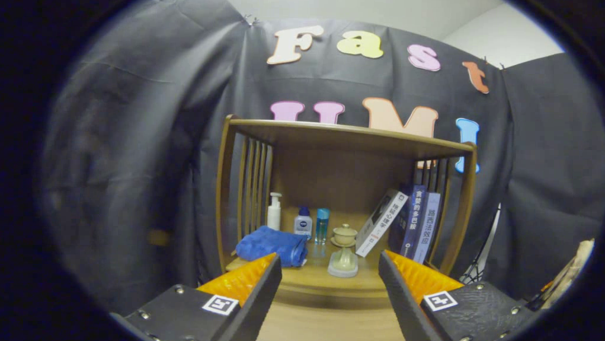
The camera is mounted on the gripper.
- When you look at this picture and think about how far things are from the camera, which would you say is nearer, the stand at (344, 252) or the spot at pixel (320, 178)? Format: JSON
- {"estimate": "stand at (344, 252)"}
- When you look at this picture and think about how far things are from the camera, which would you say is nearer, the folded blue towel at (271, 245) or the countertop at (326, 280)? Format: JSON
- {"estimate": "countertop"}
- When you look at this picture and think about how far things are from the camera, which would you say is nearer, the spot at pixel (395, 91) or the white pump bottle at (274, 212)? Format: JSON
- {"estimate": "white pump bottle at (274, 212)"}
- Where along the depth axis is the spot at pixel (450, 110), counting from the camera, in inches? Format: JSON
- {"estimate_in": 27}
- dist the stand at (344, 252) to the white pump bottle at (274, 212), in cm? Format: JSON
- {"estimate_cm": 29}
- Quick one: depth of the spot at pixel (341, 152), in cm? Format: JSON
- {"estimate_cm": 70}
